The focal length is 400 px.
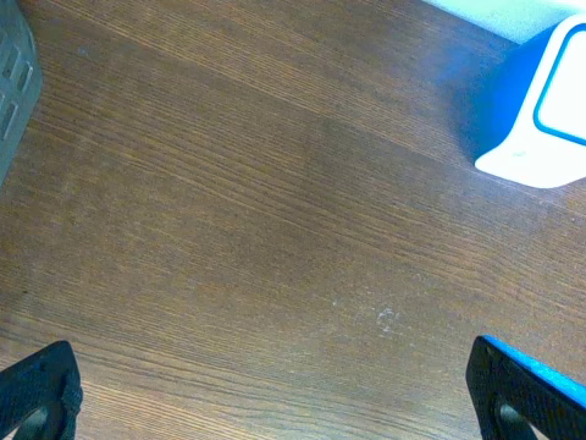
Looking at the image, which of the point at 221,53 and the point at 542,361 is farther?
the point at 542,361

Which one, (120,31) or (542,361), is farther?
(542,361)

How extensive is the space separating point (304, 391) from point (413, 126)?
0.865ft

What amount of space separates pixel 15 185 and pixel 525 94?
0.425 meters

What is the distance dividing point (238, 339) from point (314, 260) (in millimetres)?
94

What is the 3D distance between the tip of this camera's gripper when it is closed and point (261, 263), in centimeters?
25.2

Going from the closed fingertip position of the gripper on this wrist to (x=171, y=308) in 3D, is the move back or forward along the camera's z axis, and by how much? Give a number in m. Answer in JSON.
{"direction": "forward", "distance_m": 0.234}

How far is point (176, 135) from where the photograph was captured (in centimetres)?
34.3

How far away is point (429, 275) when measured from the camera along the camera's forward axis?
1.227ft

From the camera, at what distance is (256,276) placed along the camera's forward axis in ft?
1.131

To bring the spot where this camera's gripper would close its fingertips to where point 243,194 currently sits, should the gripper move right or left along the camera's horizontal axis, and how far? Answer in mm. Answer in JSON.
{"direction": "left", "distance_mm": 39}

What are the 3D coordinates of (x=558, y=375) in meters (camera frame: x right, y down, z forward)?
(0.051, 0.030, 0.077)

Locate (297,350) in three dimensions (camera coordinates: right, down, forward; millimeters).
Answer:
(3, 113, 345)

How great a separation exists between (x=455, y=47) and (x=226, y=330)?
351mm

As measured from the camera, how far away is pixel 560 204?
407mm

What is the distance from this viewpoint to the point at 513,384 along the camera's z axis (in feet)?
0.263

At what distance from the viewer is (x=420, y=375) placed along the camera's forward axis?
14.33 inches

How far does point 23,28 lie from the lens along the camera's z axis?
26.4cm

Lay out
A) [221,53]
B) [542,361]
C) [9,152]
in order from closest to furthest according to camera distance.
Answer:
[9,152] → [221,53] → [542,361]

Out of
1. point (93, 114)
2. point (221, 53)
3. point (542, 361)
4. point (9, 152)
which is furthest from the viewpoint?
point (542, 361)

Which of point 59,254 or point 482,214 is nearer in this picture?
point 59,254

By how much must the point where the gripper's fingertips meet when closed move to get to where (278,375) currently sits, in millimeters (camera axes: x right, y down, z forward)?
(-7, 100, 245)

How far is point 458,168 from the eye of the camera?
0.389m

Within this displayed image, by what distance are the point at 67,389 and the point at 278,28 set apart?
0.356 m

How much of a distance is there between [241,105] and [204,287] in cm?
16.4

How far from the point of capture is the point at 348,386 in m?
0.351

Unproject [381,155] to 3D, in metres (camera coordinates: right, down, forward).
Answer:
(0.083, -0.060, 0.376)
